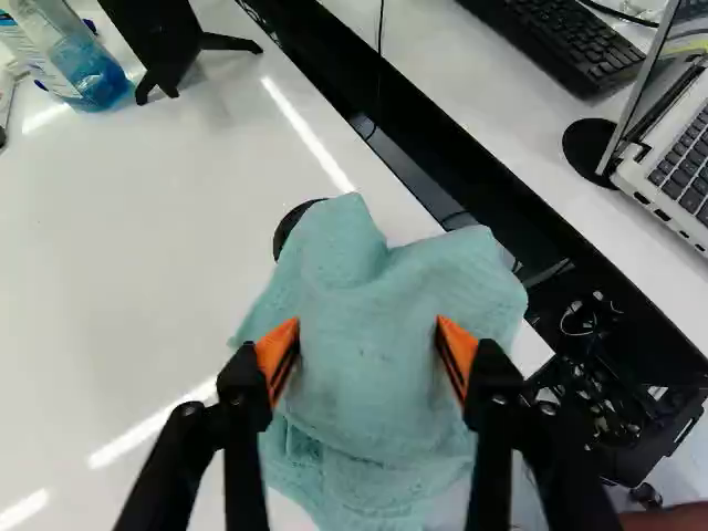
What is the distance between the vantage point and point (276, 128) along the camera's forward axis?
0.279 m

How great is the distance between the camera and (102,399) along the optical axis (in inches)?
7.73

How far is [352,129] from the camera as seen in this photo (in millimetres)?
279

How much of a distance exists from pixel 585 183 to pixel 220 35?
1.335 ft

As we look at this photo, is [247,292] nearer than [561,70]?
Yes

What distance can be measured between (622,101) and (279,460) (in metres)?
0.482

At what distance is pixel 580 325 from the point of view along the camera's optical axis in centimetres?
79.9

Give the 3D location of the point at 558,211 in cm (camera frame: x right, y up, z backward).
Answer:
(17.8, 5.9, -24.1)

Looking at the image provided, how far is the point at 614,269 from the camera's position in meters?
0.226

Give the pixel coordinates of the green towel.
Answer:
(372, 382)

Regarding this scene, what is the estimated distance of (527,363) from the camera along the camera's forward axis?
7.99 inches

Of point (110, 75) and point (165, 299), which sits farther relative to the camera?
point (110, 75)

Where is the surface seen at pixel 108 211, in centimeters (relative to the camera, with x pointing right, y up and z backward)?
(-24.5, 6.2, -24.8)

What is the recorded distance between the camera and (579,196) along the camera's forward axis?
24.6cm

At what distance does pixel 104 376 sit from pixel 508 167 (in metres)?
0.394

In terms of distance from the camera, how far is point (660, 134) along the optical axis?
24.5 centimetres

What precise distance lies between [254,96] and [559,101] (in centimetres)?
33.7

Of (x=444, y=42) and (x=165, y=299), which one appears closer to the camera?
(x=165, y=299)
